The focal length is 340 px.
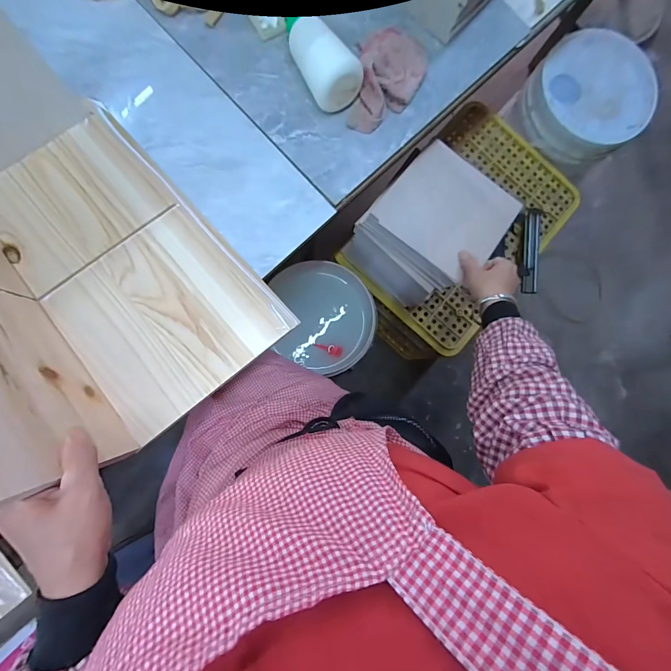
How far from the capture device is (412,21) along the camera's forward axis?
1.542 ft

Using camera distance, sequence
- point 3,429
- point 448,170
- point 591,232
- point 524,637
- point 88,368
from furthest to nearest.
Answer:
point 591,232, point 448,170, point 88,368, point 3,429, point 524,637

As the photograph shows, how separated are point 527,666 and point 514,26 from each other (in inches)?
27.85

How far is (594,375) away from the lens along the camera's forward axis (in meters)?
1.232

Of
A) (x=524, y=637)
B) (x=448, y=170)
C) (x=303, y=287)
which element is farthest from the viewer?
(x=303, y=287)

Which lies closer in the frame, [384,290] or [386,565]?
[386,565]

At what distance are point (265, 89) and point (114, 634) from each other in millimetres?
560

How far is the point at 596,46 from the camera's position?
872 mm

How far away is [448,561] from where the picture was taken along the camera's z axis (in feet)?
0.499

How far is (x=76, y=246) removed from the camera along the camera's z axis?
0.393 m

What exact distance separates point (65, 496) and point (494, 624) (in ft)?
0.957

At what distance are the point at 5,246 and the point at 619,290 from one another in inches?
64.79

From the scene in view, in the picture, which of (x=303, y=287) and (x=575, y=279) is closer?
(x=303, y=287)

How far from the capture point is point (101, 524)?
0.883 feet

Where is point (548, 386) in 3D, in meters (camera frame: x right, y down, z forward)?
(0.227, 0.054, 0.366)

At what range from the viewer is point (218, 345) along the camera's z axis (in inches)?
15.70

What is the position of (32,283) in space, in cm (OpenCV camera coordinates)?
(-34.0, -5.8, 38.7)

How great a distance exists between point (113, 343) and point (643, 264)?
63.49 inches

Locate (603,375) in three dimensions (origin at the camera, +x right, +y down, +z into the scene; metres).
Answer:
(0.944, 0.140, 1.215)

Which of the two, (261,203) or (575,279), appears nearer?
(261,203)

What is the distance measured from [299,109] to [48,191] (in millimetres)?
316

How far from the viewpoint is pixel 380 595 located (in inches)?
6.12

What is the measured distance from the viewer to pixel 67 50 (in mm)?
433
